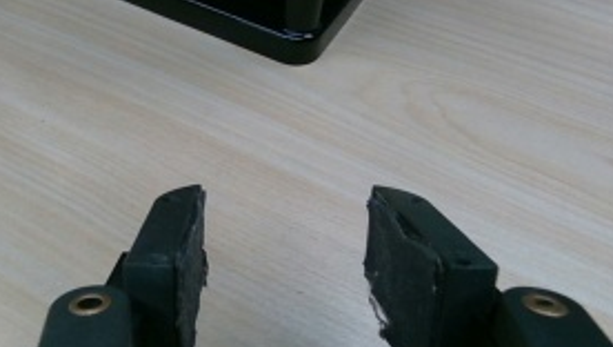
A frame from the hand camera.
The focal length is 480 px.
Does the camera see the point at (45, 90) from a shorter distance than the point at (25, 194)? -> No.
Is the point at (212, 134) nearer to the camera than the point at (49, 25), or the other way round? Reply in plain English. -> The point at (212, 134) is nearer the lens.
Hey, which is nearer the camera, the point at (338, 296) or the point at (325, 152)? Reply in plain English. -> The point at (338, 296) is in front.
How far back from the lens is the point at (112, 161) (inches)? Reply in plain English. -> Roughly 7 in from the viewpoint.
